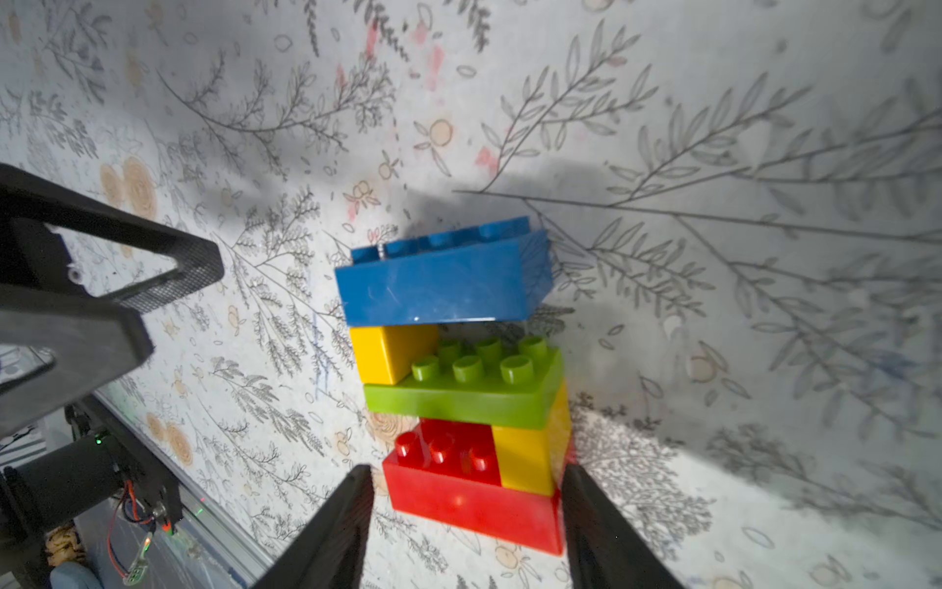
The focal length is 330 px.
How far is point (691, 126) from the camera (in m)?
0.084
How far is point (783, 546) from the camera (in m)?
0.097
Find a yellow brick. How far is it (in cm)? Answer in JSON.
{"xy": [387, 348], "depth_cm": 10.7}
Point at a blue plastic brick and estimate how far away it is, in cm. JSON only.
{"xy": [476, 273], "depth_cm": 8.5}
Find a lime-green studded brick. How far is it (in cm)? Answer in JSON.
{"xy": [482, 385], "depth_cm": 9.6}
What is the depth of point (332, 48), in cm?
12.6
